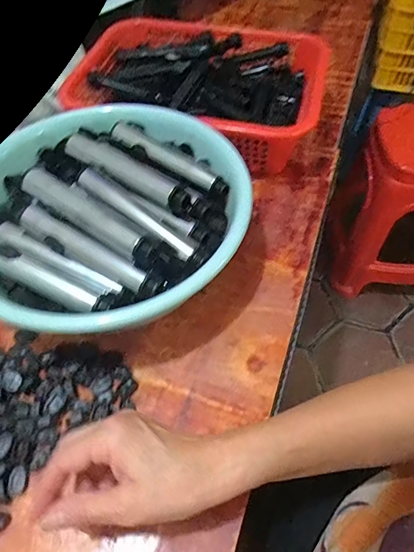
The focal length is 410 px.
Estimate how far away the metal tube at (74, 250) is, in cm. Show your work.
Edge pixels: (9, 214), (162, 291)
Physical span ≈ 15.6 cm
Span in pixels = √((162 - 9)² + (291 - 214)²) = 171 px
Distance from the camera = focal length · physical span / span in pixels = 410 · 15.6 / 171 = 37.4 cm
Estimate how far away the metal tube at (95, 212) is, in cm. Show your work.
Edge pixels: (26, 173), (154, 258)
Physical span ≈ 14.3 cm
Span in pixels = √((154 - 26)² + (258 - 173)²) = 154 px
Distance from the camera = focal length · physical span / span in pixels = 410 · 14.3 / 154 = 38.1 cm
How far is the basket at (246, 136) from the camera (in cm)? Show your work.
Edge pixels: (96, 41), (318, 121)
Physical span ≈ 34.4 cm
Span in pixels = √((318 - 96)² + (121 - 41)²) = 236 px
Distance from the camera = focal length · physical span / span in pixels = 410 · 34.4 / 236 = 59.8 cm
